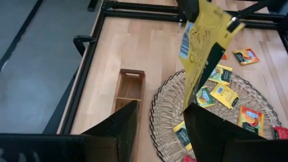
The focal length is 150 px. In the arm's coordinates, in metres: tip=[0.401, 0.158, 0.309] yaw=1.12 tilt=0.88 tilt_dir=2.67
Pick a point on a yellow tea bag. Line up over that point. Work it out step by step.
Yellow tea bag: at (202, 45)
Where the gripper would land: (147, 150)
Error right in the image ~ 0.027 m
Error up in the image ~ 0.027 m
Image right, in the arm's axes = (cos(yaw), sin(yaw)) = (cos(1.12), sin(1.12)) = (0.436, 0.900)
Image up, in the arm's axes = (-sin(yaw), cos(yaw)) = (-0.900, 0.436)
Move = error right * image right + error up * image up = 0.027 * (0.436, 0.900) + 0.027 * (-0.900, 0.436) = (-0.013, 0.036) m
Target = tip + move = (0.401, 0.158) + (-0.013, 0.036) = (0.388, 0.194) m
Length of the move = sqrt((-0.013)**2 + 0.036**2) = 0.038 m
Lined up before the move (within 0.02 m)? 0.038 >= 0.02, so no
